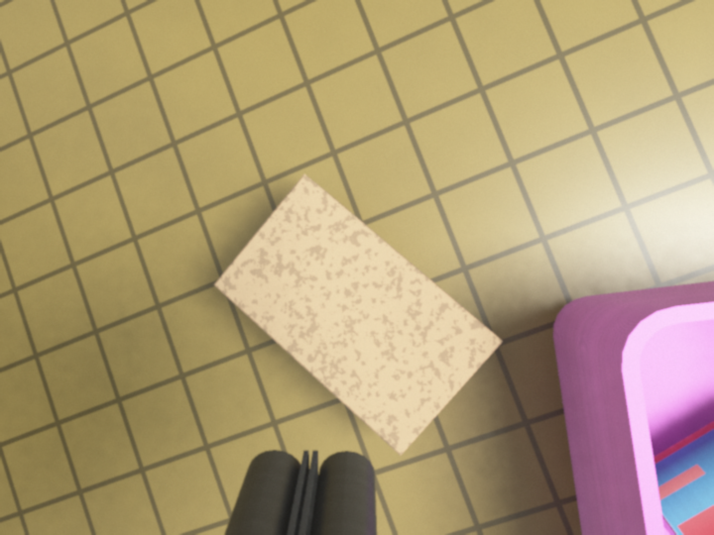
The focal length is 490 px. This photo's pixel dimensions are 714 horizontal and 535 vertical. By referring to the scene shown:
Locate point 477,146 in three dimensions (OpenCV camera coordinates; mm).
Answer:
(58, -59, 238)

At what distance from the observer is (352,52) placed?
249mm

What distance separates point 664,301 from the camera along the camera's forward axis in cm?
16.1

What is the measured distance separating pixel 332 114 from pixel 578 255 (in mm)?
137

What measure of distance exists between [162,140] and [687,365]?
0.913 ft

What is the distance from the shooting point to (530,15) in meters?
0.24

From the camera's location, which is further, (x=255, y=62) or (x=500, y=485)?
(x=255, y=62)

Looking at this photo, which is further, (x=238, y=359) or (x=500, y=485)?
(x=238, y=359)

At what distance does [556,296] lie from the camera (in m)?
0.23

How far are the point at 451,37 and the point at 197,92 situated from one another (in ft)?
0.44

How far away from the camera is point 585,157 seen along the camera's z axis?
0.756ft

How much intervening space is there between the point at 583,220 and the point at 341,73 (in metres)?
0.14

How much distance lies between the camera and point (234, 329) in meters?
0.26

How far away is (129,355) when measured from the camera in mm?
264

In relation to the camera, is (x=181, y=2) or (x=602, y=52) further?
(x=181, y=2)

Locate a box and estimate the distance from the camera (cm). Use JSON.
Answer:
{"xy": [356, 314], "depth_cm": 20.1}

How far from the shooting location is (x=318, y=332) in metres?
0.20

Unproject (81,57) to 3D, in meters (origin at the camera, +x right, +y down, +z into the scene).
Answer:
(-0.152, -0.116, 0.272)
